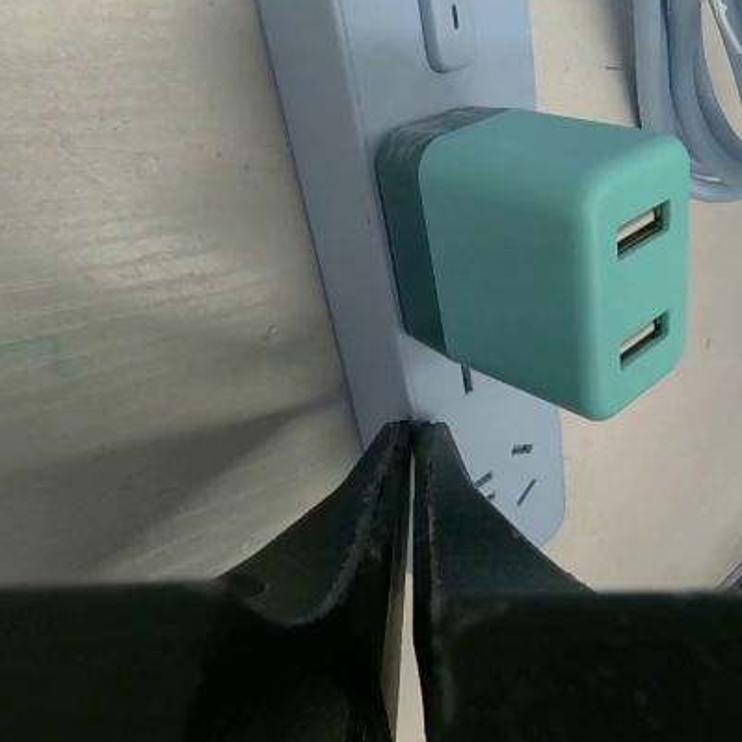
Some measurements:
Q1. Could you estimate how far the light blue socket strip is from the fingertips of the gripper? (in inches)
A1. About 2.9 inches from the light blue socket strip.

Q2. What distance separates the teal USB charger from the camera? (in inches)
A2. The teal USB charger sits about 4.0 inches away.

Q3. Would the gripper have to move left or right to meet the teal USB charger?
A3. It's right for the teal USB charger.

